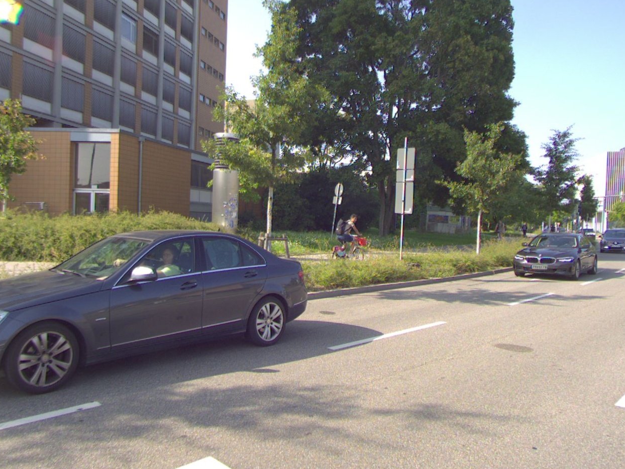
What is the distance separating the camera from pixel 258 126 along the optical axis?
33.2 feet

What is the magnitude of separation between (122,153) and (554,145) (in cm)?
2317

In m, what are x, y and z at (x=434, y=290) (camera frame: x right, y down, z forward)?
(2.91, 1.30, 12.44)

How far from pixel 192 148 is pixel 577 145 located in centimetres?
3687

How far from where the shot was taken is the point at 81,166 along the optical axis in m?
22.9

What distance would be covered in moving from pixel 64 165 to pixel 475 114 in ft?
74.9

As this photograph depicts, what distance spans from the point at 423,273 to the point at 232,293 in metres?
9.80

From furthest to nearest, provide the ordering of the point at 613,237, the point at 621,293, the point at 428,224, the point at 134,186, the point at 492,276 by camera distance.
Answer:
the point at 428,224, the point at 613,237, the point at 134,186, the point at 492,276, the point at 621,293

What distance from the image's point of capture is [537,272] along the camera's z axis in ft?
59.8

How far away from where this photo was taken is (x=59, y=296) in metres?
4.41

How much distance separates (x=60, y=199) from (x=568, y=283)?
20.4m

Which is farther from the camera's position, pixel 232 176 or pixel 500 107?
pixel 500 107

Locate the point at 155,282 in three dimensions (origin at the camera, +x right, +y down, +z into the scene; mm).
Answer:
(-1634, 478, 5066)

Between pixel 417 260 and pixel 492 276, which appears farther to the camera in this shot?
pixel 492 276

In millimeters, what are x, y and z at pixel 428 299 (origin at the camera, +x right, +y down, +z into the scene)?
(2438, 1323, 10944)

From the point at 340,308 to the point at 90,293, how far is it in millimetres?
5378

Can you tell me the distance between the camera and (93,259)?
599cm

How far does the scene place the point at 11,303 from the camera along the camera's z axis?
164 inches

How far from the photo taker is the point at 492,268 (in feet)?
59.9

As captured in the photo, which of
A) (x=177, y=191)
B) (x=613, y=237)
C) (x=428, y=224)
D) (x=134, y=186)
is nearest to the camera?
(x=134, y=186)

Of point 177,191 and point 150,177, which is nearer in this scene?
point 150,177

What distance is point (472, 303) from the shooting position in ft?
34.0

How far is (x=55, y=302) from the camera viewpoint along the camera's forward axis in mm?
4269
